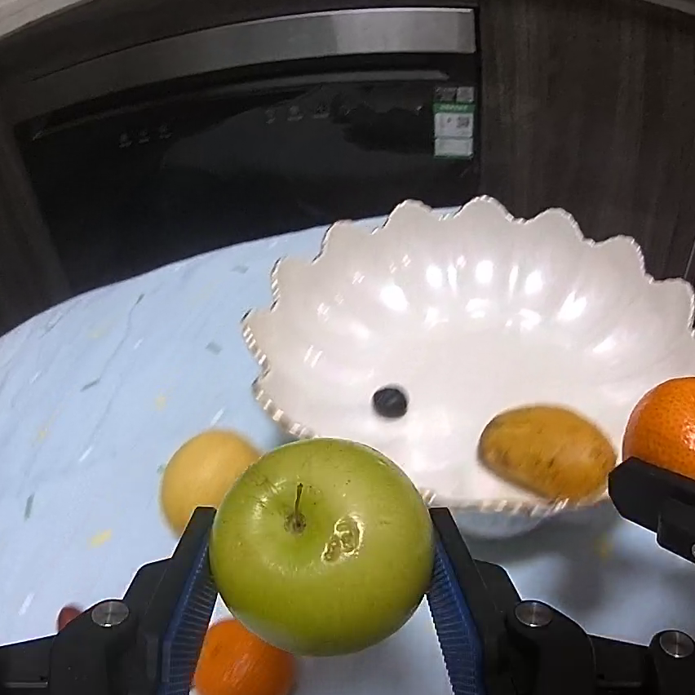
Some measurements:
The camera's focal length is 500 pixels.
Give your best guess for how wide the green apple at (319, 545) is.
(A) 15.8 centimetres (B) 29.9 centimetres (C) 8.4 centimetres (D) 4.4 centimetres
(D) 4.4 centimetres
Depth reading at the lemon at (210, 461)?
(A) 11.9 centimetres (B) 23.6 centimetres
(B) 23.6 centimetres
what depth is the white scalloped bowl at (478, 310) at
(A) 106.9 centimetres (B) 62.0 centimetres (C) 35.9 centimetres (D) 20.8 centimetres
(C) 35.9 centimetres
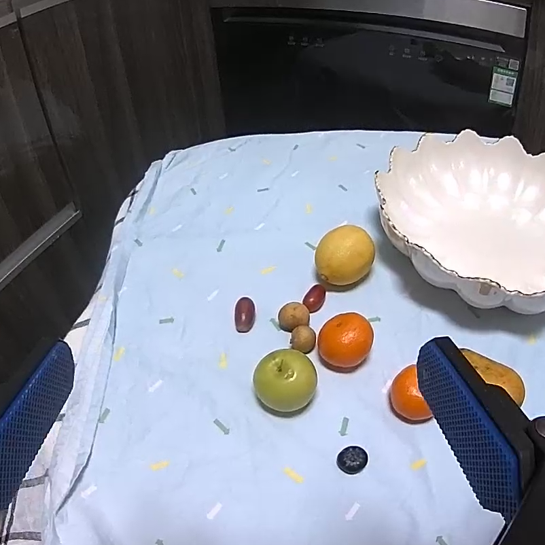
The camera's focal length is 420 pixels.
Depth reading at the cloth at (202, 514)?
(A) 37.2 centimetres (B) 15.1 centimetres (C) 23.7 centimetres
(C) 23.7 centimetres
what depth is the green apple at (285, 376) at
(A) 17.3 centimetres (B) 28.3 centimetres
(B) 28.3 centimetres
